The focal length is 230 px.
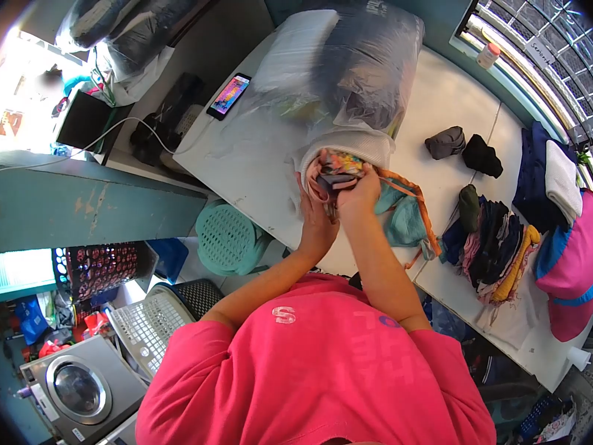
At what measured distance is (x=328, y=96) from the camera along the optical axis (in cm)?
32.0

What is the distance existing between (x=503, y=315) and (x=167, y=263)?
1.981 m

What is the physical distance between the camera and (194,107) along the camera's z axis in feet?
2.971

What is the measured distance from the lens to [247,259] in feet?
2.932

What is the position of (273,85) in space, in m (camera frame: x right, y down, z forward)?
(-0.046, -0.267, 0.383)

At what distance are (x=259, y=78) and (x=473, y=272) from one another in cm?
67.0

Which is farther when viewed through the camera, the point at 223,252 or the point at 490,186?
the point at 223,252

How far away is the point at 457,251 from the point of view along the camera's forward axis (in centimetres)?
47.3

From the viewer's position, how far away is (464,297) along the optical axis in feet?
1.567

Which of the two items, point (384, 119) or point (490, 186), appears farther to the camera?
point (490, 186)

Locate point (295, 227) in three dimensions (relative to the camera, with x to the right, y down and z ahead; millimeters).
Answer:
(-1, 11, 564)

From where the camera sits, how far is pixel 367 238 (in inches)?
13.10

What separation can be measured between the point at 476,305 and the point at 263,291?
588 millimetres

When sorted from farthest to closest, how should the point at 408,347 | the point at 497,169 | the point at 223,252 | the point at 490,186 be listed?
1. the point at 223,252
2. the point at 490,186
3. the point at 497,169
4. the point at 408,347

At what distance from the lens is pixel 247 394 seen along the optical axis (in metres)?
0.155

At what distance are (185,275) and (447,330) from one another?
1690 mm

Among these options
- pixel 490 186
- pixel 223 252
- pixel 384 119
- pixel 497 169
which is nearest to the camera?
pixel 384 119

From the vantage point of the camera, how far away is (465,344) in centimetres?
73.7

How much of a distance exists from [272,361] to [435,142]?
56.6 centimetres

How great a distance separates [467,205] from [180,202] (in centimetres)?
143.1

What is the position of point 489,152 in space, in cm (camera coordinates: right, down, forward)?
(52.0, -19.6, 42.7)

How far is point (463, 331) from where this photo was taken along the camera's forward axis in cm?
72.2

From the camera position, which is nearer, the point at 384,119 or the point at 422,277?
the point at 384,119
